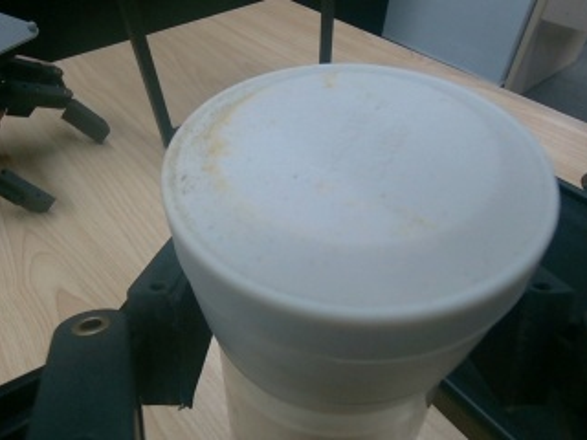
> Can you tell how far the point at [386, 206] is from the camera?
about 57 millimetres
> Is the point at [76, 275] nearer to the point the photo was taken from than the point at [343, 356]?
no
> which is deeper the point at [325, 409] or the point at [222, 43]
the point at [222, 43]
> In this photo, does the point at [538, 354] lie less than 31 millimetres from the point the shot was taken from?
no
